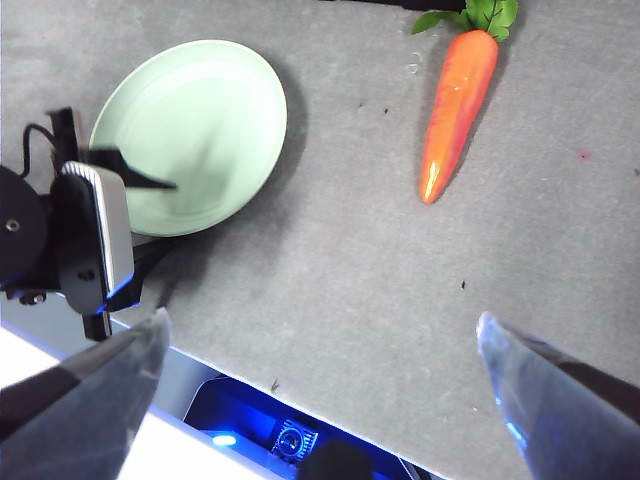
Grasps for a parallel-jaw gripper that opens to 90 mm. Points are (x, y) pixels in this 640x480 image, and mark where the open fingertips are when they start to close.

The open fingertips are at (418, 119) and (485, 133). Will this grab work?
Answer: Yes

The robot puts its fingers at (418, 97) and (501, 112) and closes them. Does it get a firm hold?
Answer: Yes

